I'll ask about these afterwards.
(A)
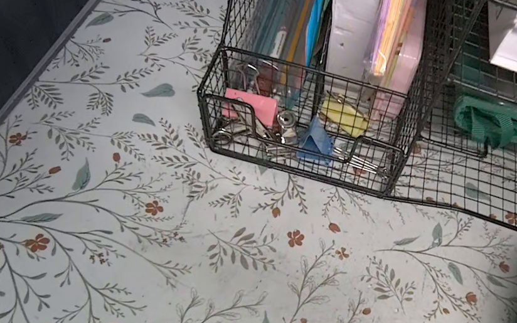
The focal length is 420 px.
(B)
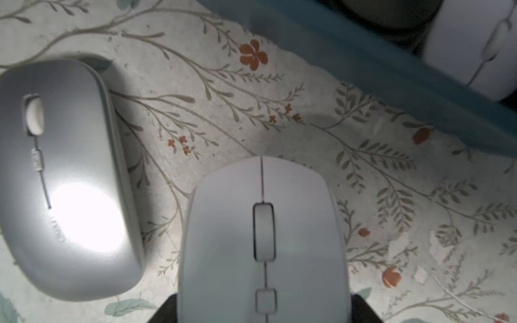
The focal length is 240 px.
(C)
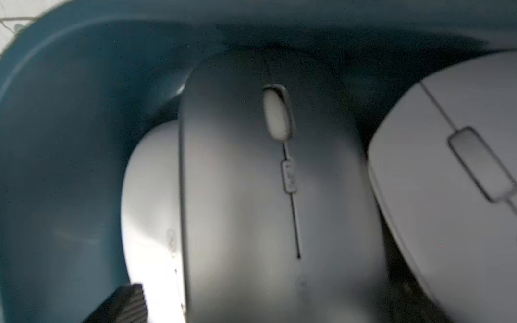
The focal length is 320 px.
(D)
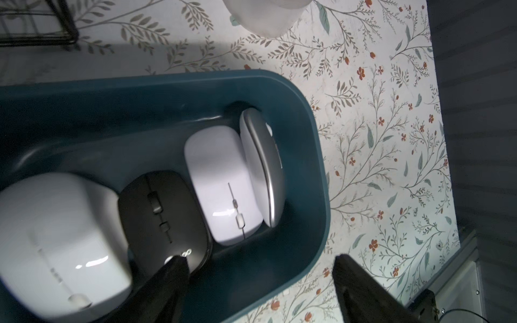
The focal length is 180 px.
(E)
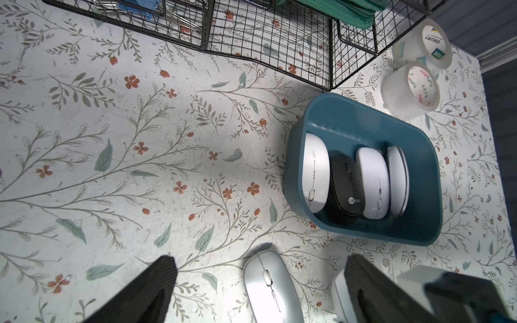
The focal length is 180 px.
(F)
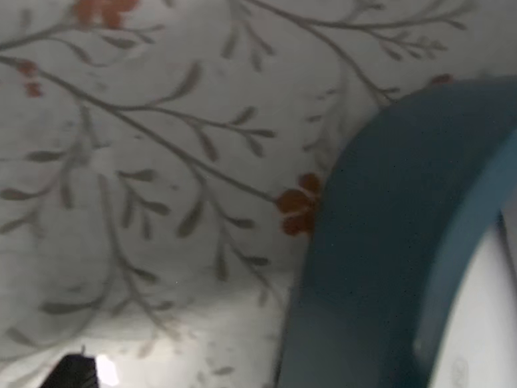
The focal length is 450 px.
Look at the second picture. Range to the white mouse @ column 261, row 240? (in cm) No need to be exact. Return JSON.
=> {"result_cm": 8}
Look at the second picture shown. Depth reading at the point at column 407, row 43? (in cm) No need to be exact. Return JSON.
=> {"result_cm": 10}
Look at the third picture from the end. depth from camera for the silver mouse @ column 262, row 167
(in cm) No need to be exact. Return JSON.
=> {"result_cm": 16}
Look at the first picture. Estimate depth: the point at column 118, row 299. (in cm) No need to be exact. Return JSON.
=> {"result_cm": 35}
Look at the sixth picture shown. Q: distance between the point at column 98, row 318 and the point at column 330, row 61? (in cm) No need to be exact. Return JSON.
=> {"result_cm": 9}
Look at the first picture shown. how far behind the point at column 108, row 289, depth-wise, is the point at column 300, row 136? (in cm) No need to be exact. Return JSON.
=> {"result_cm": 9}
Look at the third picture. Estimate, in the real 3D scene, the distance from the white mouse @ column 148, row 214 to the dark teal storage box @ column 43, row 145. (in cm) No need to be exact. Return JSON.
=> {"result_cm": 4}
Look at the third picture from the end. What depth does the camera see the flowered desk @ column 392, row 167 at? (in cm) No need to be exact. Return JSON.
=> {"result_cm": 30}
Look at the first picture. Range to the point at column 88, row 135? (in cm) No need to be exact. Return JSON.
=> {"result_cm": 45}
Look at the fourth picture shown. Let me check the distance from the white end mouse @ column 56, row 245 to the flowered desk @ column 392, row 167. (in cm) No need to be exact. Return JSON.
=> {"result_cm": 40}
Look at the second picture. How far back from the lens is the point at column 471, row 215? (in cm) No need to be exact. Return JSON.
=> {"result_cm": 14}
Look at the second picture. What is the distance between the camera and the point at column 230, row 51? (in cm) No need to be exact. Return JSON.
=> {"result_cm": 13}
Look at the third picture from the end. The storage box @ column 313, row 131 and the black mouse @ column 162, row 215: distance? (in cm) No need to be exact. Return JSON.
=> {"result_cm": 14}
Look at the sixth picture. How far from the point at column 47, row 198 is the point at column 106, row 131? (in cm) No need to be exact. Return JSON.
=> {"result_cm": 2}
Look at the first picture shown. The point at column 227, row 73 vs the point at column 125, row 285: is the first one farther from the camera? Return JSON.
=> {"result": true}
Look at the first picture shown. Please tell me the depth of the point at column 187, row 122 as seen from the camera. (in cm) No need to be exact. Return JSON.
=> {"result_cm": 46}
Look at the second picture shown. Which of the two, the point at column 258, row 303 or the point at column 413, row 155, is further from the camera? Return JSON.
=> {"result": "point at column 413, row 155"}
